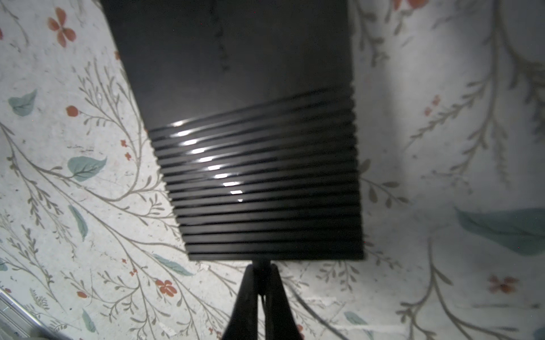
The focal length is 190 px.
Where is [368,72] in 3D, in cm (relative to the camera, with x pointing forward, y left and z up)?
(6.7, -3.7, 3.1)

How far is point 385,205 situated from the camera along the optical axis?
0.081 metres

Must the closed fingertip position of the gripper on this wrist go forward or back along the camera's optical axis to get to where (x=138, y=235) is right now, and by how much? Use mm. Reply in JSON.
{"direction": "forward", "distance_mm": 27}

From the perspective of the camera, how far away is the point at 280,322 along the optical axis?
6.2cm

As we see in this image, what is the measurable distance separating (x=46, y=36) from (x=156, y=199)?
0.089m

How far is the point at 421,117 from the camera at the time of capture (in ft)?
0.223

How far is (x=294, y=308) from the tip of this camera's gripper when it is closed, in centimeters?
3.8

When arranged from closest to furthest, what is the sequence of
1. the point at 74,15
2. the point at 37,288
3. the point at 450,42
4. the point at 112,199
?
the point at 450,42, the point at 74,15, the point at 112,199, the point at 37,288

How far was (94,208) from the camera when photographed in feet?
0.400

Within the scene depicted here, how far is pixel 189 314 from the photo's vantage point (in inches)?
5.31

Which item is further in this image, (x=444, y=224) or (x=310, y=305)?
(x=310, y=305)

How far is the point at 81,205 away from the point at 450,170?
0.197 meters

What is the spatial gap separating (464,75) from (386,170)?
36 mm

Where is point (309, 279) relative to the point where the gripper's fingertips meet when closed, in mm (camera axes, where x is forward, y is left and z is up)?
(8, -26, -7)

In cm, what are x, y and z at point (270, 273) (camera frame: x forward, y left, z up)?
(8.4, -0.4, -4.5)

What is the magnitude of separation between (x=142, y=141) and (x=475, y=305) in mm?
172

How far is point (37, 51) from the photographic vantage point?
0.094 metres

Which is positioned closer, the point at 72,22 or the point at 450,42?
the point at 450,42

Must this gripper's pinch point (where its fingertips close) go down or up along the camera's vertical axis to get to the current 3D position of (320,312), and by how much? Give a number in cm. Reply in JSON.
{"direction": "down", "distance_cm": 2.7}

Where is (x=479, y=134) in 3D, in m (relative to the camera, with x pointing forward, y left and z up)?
(0.066, -0.075, 0.010)

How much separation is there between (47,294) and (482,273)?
310mm

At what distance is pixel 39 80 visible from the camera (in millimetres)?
100

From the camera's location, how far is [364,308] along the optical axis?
0.100 meters

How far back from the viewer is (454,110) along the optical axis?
0.065 meters

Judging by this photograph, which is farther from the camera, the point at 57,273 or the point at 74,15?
the point at 57,273

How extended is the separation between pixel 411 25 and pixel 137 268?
7.34 inches

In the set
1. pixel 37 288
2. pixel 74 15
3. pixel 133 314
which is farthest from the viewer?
pixel 37 288
